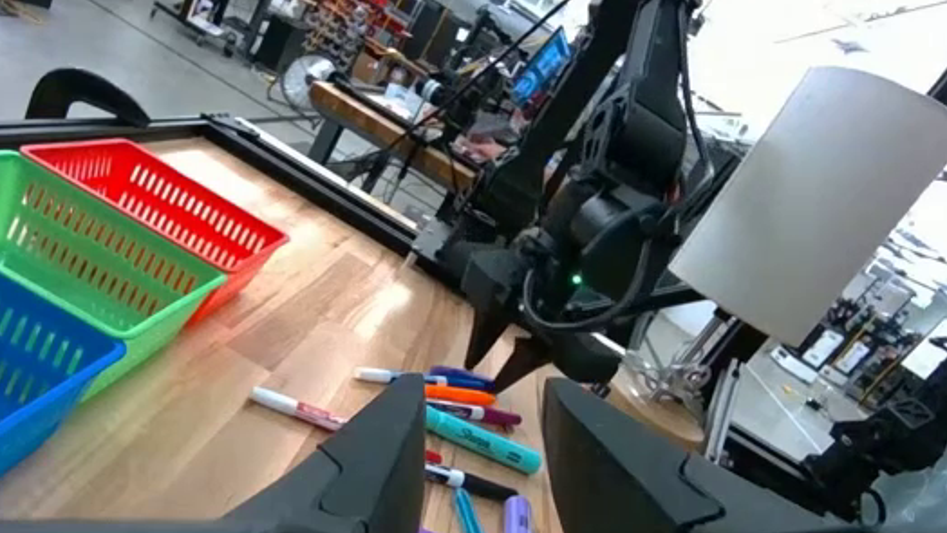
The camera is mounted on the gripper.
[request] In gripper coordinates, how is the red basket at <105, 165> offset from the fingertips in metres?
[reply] 0.268 metres to the left; 0.004 metres up; 0.356 metres forward.
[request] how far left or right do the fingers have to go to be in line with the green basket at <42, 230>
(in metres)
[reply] 0.261 metres to the left.
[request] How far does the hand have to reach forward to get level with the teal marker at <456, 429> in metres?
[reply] Approximately 0.292 metres.
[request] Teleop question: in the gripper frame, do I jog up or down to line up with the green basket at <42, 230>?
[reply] Down.
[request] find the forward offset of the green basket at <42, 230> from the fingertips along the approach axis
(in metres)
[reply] Approximately 0.260 metres.
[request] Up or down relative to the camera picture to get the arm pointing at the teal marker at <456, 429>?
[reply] Down.
